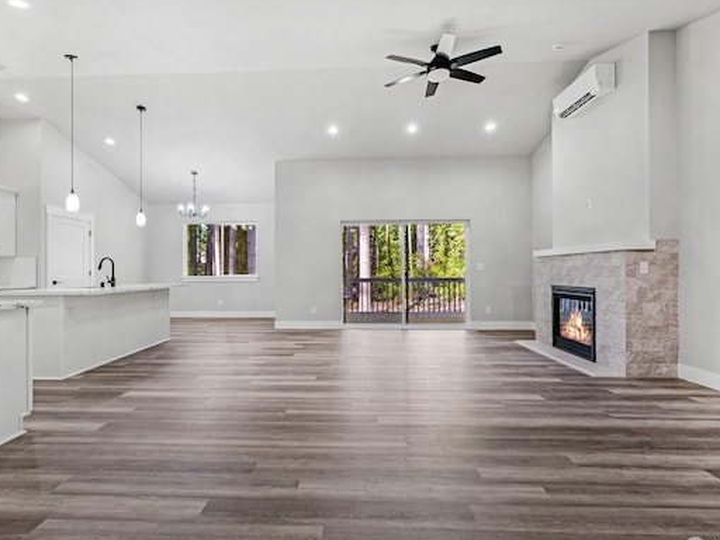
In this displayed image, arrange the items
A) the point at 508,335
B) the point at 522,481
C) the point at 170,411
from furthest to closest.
the point at 508,335 > the point at 170,411 > the point at 522,481

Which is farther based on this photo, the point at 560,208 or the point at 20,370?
the point at 560,208

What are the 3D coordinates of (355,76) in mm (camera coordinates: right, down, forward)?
(-72, -2596, 6530)

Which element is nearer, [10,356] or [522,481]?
[522,481]

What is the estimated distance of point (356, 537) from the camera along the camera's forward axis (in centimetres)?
182

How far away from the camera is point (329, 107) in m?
7.24

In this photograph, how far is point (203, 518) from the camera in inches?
76.3

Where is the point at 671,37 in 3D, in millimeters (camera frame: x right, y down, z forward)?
(2946, -2206, 4746)

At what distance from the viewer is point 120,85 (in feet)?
21.7

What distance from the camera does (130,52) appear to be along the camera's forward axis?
5028 millimetres

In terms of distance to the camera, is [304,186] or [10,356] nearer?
[10,356]

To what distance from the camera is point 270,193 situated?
10346mm

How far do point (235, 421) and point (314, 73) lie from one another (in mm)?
4845

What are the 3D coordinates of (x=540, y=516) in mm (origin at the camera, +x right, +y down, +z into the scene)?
(727, 997, 1990)

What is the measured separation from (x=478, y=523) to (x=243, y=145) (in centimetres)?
757

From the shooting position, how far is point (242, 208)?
10.9 m

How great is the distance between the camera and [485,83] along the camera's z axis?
22.0 feet

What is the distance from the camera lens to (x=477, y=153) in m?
8.70

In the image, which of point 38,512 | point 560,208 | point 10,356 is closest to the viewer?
point 38,512

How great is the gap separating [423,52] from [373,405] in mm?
3814

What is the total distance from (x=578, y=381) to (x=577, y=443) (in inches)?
70.8

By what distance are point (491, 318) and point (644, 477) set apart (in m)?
6.45

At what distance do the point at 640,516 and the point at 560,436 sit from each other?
0.97 meters
